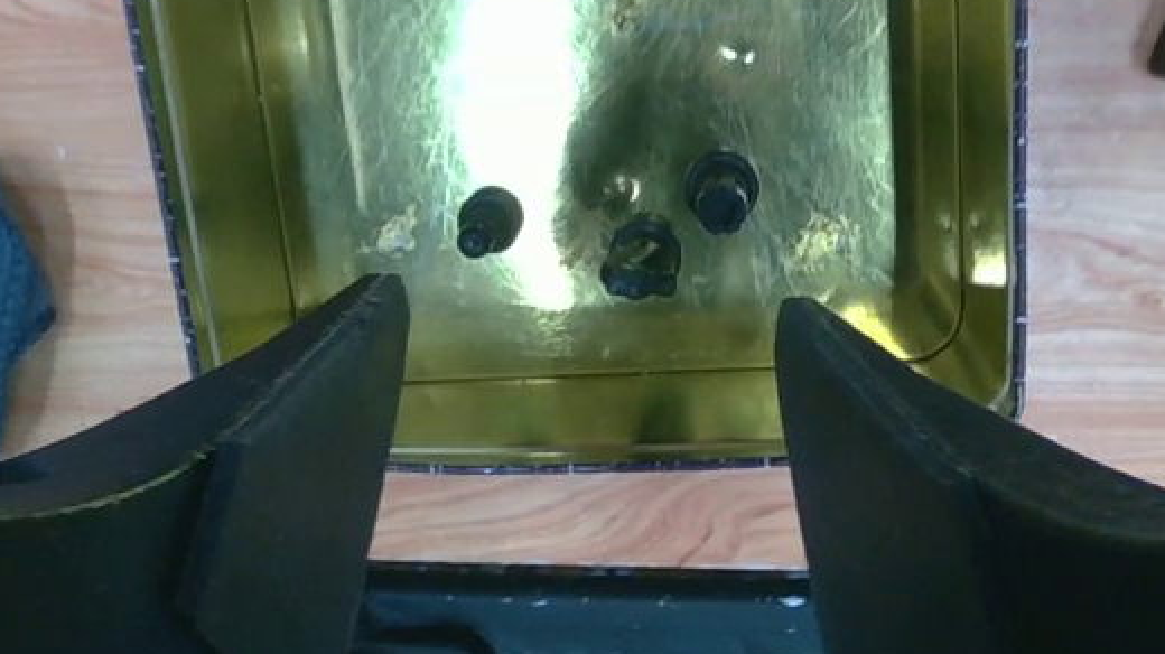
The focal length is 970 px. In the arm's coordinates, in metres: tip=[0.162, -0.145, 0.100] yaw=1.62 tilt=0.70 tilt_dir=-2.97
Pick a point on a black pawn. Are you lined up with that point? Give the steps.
Black pawn: pixel (722, 180)
Spot straight below the gripper: (629, 203)
Offset right in the image ≈ 0.022 m
Offset up in the image ≈ 0.008 m
Image right, in the arm's axes = (cos(yaw), sin(yaw)) = (cos(1.62), sin(1.62)) = (-0.049, 0.999)
Image up, in the arm's axes = (-sin(yaw), cos(yaw)) = (-0.999, -0.049)
Move = offset right × image right + offset up × image up = 0.022 × (-0.049, 0.999) + 0.008 × (-0.999, -0.049) = (-0.009, 0.022) m
New position = tip + move = (0.162, -0.145) + (-0.009, 0.022) = (0.153, -0.123) m
Distance to move = √((-0.009)² + 0.022²) = 0.024 m
Lined up (within 0.02 m)? 0.024 ≥ 0.02, so no
